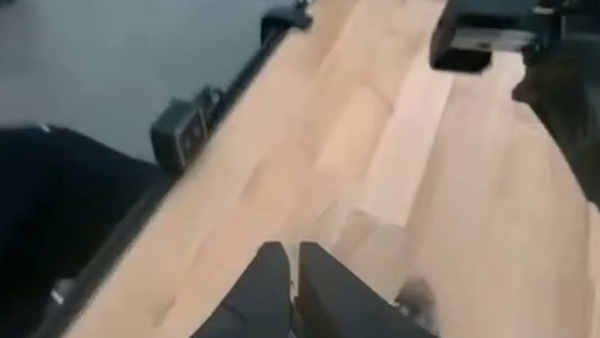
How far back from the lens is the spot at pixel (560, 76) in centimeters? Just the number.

23.3

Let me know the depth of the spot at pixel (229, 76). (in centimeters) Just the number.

53.0

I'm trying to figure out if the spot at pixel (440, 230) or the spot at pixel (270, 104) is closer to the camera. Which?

spot at pixel (440, 230)

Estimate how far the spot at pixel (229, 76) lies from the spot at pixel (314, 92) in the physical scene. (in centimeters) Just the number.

9.7

